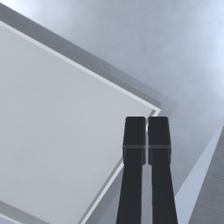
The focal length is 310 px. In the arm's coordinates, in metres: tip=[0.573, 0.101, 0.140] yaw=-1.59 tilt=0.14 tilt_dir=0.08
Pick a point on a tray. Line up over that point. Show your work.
Tray: at (30, 119)
Spot straight below the gripper: (148, 63)
Offset right in the image: about -0.106 m
Offset up in the image: about -0.053 m
Image right, in the arm's axes = (cos(yaw), sin(yaw)) = (cos(-1.59), sin(-1.59)) = (-0.019, -1.000)
Image up, in the arm's axes = (-sin(yaw), cos(yaw)) = (1.000, -0.019)
Move = offset right * image right + offset up * image up = -0.106 * (-0.019, -1.000) + (-0.053) * (1.000, -0.019) = (-0.051, 0.107) m
Goal = tip + move = (0.573, 0.101) + (-0.051, 0.107) = (0.522, 0.208) m
Length of the move = sqrt((-0.051)^2 + 0.107^2) = 0.119 m
Already lined up (within 0.02 m)? 0.119 >= 0.02, so no
